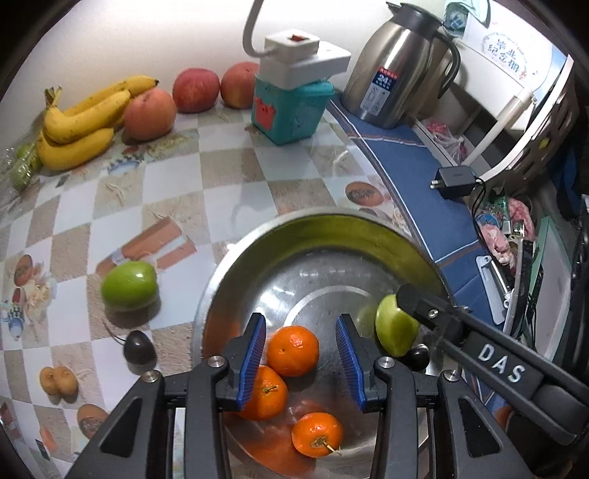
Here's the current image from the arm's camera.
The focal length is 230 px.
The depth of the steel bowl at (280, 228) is 173 millimeters.
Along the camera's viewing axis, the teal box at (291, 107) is 209 millimeters out.
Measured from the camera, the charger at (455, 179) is 283 millimeters away.
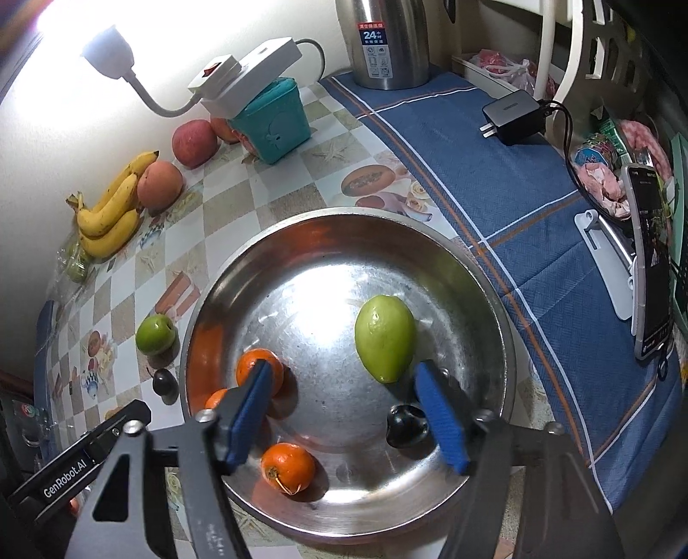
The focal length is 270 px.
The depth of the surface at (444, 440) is 72 millimeters.
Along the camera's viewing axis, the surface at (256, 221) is 245 millimeters out.
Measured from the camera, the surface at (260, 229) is 240 millimeters away.
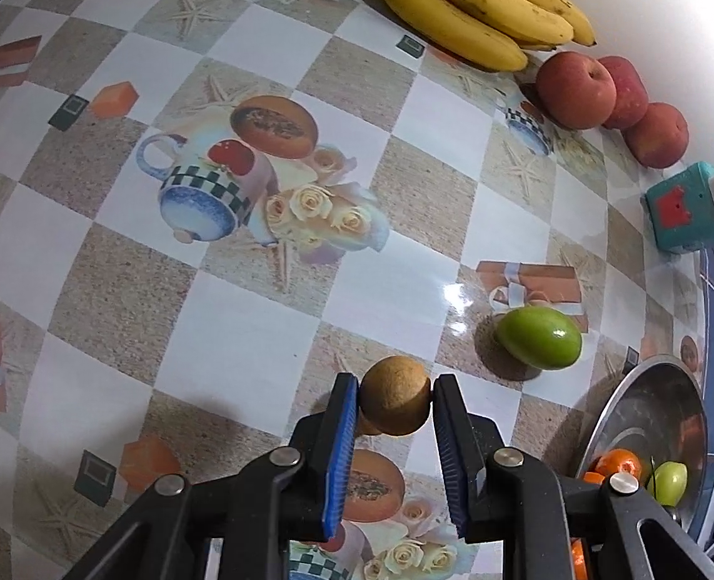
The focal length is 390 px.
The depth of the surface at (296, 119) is 208 millimeters.
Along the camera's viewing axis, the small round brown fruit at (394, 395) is 116 millimeters out.
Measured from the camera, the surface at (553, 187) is 261 millimeters away.
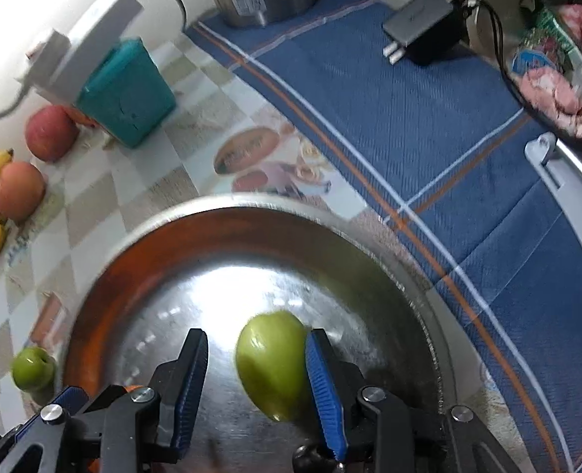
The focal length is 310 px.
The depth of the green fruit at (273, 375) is 122 millimeters.
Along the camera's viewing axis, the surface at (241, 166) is 216 millimeters out.
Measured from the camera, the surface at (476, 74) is 210 millimeters away.
